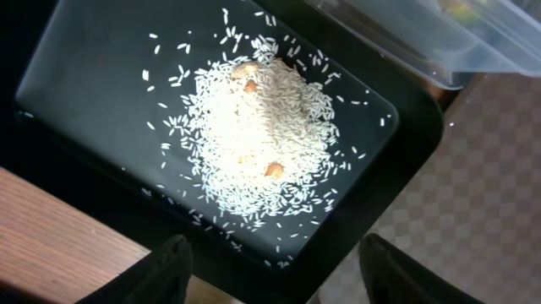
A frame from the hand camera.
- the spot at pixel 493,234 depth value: 22.8 centimeters
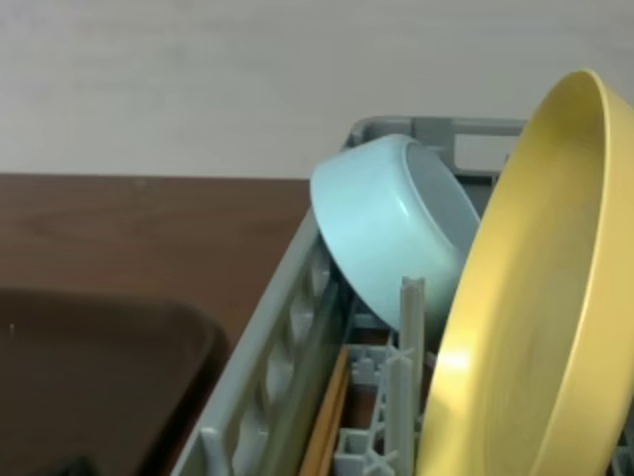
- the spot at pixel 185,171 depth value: 64.0 centimeters
